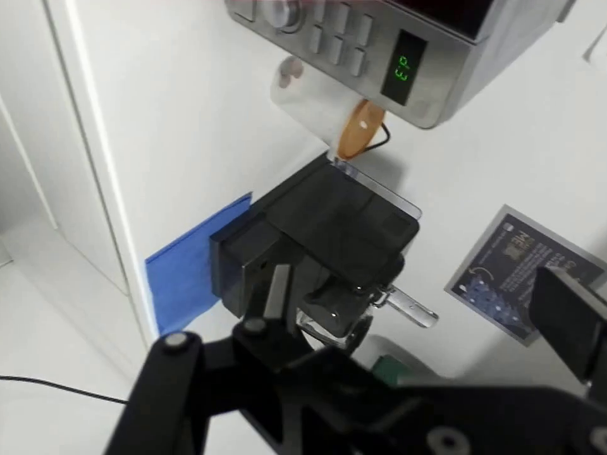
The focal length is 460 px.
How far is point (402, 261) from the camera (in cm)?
78.7
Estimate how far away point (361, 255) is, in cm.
72.6
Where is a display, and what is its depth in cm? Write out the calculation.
Position in the image: (410, 49)
Endpoints: (392, 99), (414, 36)
Size in the image = √((414 − 392)² + (99 − 36)²) = 67 px
Physical size ≈ 5.3 cm
Depth = focal length × physical size ÷ size in the image = 460 × 5.3 ÷ 67 = 36.4 cm
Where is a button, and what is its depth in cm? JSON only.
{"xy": [365, 29], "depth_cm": 34.7}
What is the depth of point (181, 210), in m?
0.62
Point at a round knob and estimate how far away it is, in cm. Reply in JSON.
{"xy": [286, 19], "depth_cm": 38.4}
